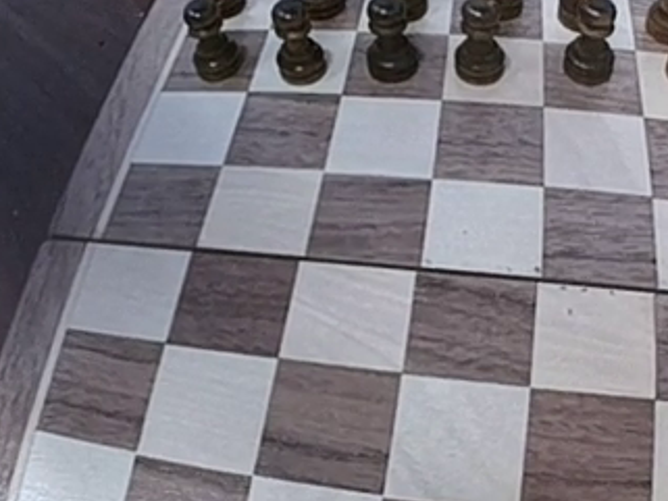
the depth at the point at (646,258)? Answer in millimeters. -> 171 millimeters.
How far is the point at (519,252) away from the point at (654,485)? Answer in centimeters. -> 6.8 centimeters.
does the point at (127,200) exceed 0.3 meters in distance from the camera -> Nope.
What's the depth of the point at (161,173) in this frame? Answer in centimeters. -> 20.8 centimeters.
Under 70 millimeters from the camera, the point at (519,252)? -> Nope.
